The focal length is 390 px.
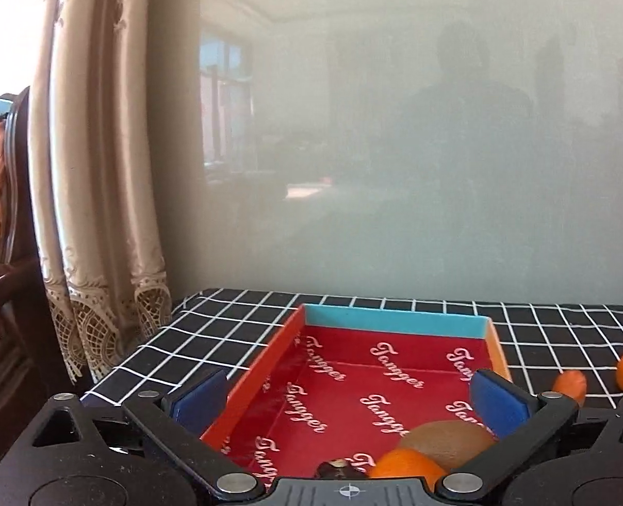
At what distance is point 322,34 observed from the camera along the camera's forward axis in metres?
0.476

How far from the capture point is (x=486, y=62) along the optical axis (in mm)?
424

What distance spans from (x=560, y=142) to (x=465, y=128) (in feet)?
0.436

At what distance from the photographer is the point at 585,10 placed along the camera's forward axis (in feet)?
1.154

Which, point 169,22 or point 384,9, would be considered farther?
point 169,22

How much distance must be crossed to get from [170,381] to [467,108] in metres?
0.469

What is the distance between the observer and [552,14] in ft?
1.222

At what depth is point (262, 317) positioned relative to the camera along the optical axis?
460 millimetres

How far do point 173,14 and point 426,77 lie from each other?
42.5 cm

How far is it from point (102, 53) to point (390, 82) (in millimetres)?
429

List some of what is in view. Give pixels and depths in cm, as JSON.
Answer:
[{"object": "checked tablecloth", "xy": [607, 336], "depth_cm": 34.1}, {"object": "kiwi", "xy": [445, 439], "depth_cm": 18.6}, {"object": "tangerine", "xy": [408, 463], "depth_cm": 16.1}, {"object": "red tray", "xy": [267, 372], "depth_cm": 27.0}]

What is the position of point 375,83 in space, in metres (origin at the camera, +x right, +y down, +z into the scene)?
(0.081, -0.228, 0.475)

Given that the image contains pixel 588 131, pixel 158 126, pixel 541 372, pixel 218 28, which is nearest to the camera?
pixel 541 372

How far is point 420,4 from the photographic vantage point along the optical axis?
42.7cm

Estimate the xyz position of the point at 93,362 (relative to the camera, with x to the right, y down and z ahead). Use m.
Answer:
(-0.343, 0.161, 0.514)

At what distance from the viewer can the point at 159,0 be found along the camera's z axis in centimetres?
52.5

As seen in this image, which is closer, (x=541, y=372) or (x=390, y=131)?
(x=541, y=372)

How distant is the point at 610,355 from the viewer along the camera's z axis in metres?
0.305
